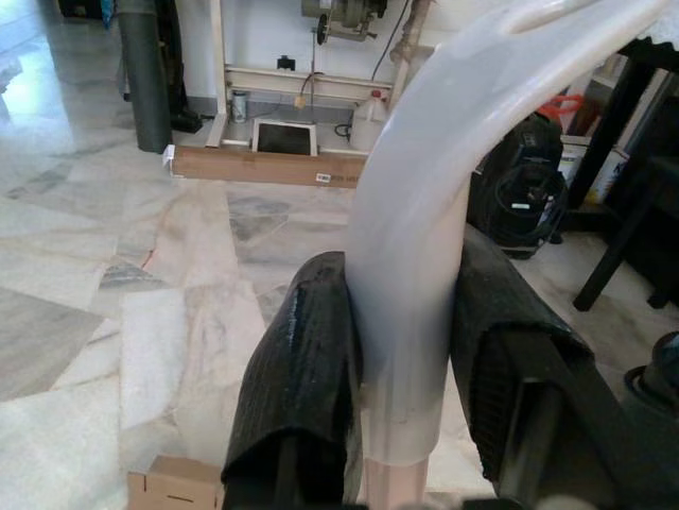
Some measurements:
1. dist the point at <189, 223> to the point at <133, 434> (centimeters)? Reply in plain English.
I get 63.2 centimetres.
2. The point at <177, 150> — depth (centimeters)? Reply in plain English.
It's 138.6 centimetres away.
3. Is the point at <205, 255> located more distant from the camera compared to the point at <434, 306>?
Yes
